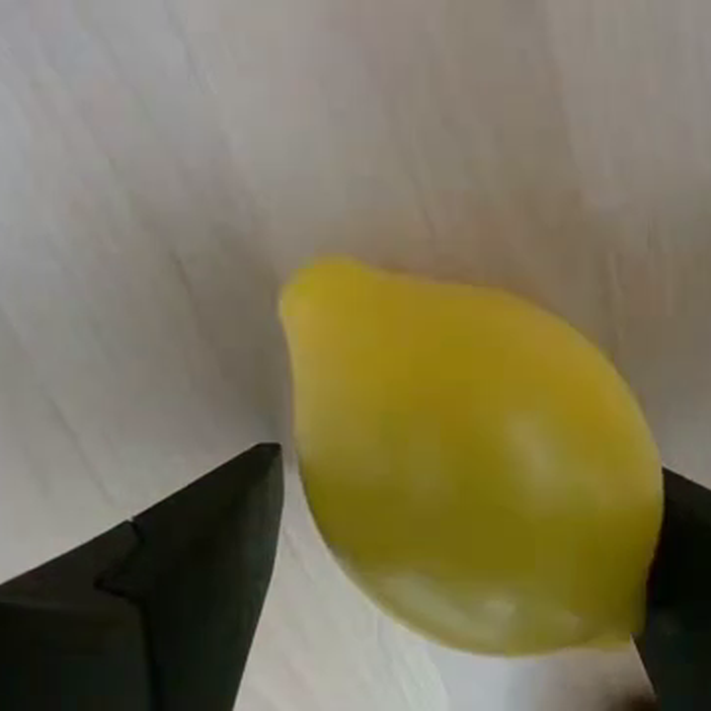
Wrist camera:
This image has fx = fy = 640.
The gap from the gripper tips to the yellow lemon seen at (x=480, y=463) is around thirty-two millimetres.
